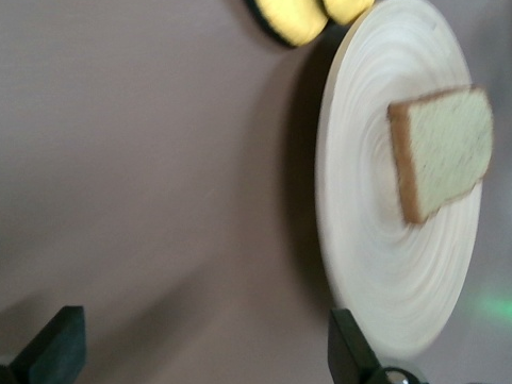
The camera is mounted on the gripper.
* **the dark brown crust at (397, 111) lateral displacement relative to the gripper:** 14.8 cm right
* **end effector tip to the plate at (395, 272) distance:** 23.9 cm
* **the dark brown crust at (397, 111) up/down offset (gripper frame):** 8.8 cm up
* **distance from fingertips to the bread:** 30.9 cm
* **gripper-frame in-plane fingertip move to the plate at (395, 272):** 14.7 cm right and 4.9 cm down
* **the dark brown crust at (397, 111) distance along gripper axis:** 19.2 cm
